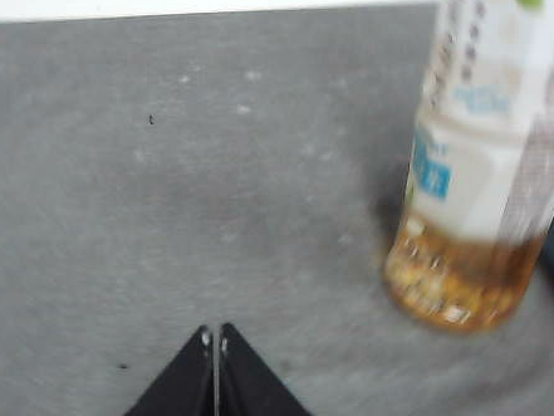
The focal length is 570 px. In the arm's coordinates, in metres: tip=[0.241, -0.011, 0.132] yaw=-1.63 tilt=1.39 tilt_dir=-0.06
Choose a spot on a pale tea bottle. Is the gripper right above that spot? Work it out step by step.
Pale tea bottle: pixel (490, 128)
Spot straight below the gripper: below the picture
Error right in the picture ≈ 0.100 m
Error up in the picture ≈ 0.108 m
Picture right, in the arm's axes = (cos(yaw), sin(yaw)) = (cos(-1.63), sin(-1.63)) = (-0.059, -0.998)
Picture up, in the arm's axes = (-sin(yaw), cos(yaw)) = (0.998, -0.059)
Move = error right × picture right + error up × picture up = 0.100 × (-0.059, -0.998) + 0.108 × (0.998, -0.059) = (0.102, -0.106) m
Target = tip + move = (0.241, -0.011) + (0.102, -0.106) = (0.343, -0.117) m
Distance to move = √(0.102² + (-0.106)²) = 0.147 m
Lined up (within 0.02 m)? 0.147 ≥ 0.02, so no
